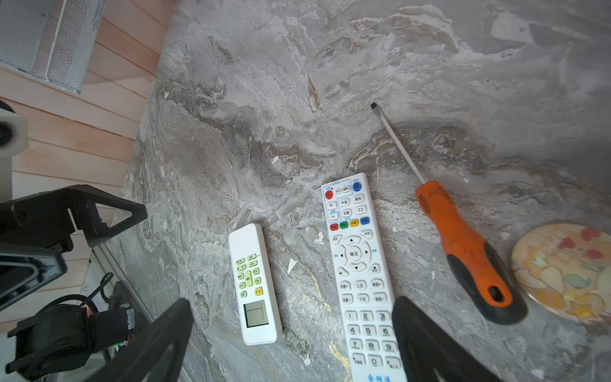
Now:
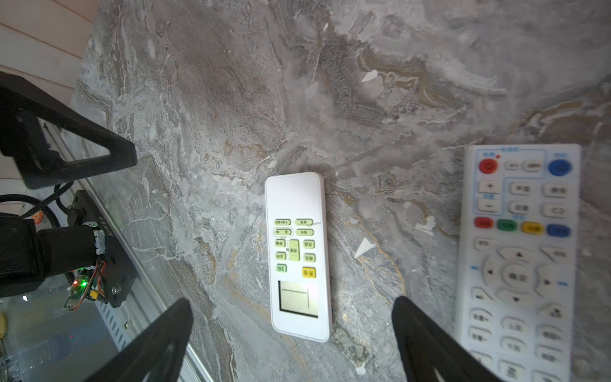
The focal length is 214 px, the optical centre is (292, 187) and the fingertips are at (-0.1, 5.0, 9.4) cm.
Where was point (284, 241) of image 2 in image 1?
[242, 274]
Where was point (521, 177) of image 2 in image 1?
[343, 196]
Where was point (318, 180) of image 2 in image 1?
[255, 227]
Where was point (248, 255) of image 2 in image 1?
[228, 295]
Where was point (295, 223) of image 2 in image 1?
[247, 259]
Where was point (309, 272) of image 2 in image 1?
[259, 291]
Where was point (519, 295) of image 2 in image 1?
[358, 265]
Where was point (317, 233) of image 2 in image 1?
[259, 262]
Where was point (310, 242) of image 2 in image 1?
[256, 270]
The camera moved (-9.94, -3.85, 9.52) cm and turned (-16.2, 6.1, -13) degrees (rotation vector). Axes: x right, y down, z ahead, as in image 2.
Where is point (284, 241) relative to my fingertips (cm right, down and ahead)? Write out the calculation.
Same point in image 1: (242, 274)
Lens distortion: small
With the camera's turn undone = (242, 274) rotated by (16.2, -6.1, 13) degrees = (210, 196)
Parallax in x = 210 - 284 = -74 px
Pixels from centre = 210 - 292 = -82 px
Depth = (focal length · move right - pixels from centre · move ahead) / parallax = (214 · (-9.94) - (-82) · 9.52) / (-74) = (-2127.16 - (-780.64)) / (-74) = -1346.52 / (-74) = 18.2 cm
Right of the camera ≈ -0.7 cm
Down from the camera ≈ 4.3 cm
From the fingertips = (right, down, depth) - fingertips = (-0.7, 4.3, 18.2) - (-0.1, 5.0, 9.4) = (-0.6, -0.7, 8.8) cm
If I closed now, would that point be between the fingertips? no
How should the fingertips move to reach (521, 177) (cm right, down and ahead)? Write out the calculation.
Same point in image 1: (343, 196)
Lens distortion: small
With the camera's turn undone = (343, 196) rotated by (16.2, -6.1, 13) degrees = (324, 144)
Parallax in x = 324 - 521 = -197 px
Pixels from centre = 324 - 292 = 32 px
Depth = (focal length · move right - pixels from centre · move ahead) / parallax = (214 · (-9.94) - 32 · 9.52) / (-197) = (-2127.16 - 304.64) / (-197) = -2431.8 / (-197) = 12.3 cm
Right of the camera = (x - centre x) · depth / focal length = (521 - 292) · 12.3 / 214 = 13.2 cm
Down from the camera = (y - centre y) · depth / focal length = (177 - 187) · 12.3 / 214 = -0.6 cm
From the fingertips = (right, down, depth) - fingertips = (13.2, -0.6, 12.3) - (-0.1, 5.0, 9.4) = (13.3, -5.6, 2.9) cm
If I closed now, would that point be between the fingertips? no
